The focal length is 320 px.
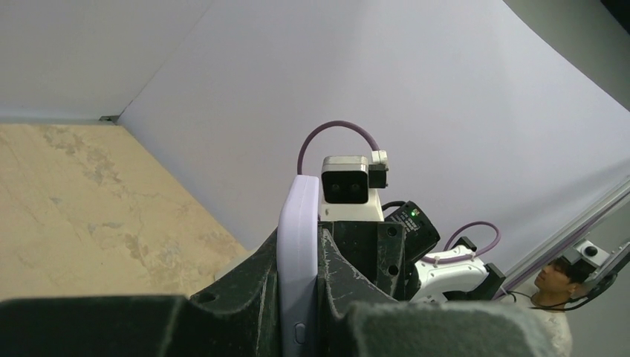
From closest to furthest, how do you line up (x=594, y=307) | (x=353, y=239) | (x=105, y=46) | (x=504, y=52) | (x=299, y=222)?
(x=299, y=222) < (x=353, y=239) < (x=105, y=46) < (x=504, y=52) < (x=594, y=307)

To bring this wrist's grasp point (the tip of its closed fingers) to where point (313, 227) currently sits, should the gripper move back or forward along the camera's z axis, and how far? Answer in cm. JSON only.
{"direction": "back", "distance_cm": 4.4}

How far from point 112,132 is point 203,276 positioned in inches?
17.54

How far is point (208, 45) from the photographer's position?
832 mm

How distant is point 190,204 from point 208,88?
12.22 inches

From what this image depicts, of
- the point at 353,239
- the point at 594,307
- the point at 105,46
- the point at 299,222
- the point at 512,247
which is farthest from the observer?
the point at 594,307

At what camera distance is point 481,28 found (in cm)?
76.4

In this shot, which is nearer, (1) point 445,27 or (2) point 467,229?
(1) point 445,27

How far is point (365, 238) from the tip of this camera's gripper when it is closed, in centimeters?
14.2

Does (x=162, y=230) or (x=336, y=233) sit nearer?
(x=336, y=233)

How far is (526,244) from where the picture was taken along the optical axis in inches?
31.84

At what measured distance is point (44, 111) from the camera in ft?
2.132

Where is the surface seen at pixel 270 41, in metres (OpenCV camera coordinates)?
(-0.126, -0.358, 0.815)

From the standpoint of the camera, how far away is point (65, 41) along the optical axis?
1.871ft

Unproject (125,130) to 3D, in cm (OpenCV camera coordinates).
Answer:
(-51.8, -13.5, 84.5)

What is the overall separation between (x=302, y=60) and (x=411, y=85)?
0.283 meters

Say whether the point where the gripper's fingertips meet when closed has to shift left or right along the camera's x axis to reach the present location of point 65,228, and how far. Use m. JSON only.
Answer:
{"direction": "left", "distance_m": 0.396}

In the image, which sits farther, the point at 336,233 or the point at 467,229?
the point at 467,229

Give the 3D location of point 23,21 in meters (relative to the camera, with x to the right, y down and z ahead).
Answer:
(-0.458, -0.247, 0.490)

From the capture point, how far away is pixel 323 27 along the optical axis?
798 millimetres

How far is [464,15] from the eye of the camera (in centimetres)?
76.4

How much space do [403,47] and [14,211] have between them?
82.0 cm

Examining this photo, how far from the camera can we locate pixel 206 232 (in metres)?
0.786

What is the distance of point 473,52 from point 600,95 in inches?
12.30

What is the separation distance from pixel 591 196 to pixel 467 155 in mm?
313

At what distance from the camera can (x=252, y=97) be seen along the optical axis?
0.840 m

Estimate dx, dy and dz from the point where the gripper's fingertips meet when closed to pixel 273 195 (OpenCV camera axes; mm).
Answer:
(-118, 14, 721)
